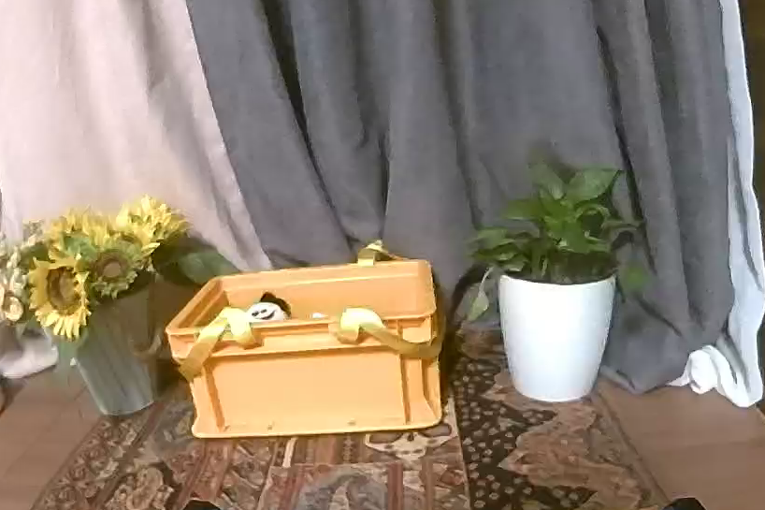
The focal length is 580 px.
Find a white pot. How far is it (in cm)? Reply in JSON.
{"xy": [555, 329], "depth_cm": 63.8}
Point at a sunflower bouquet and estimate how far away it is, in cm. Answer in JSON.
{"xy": [66, 267], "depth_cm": 53.9}
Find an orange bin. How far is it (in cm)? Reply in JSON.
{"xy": [352, 359], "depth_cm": 60.4}
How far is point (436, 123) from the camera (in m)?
0.668
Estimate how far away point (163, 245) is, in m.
0.703
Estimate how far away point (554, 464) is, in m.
0.574
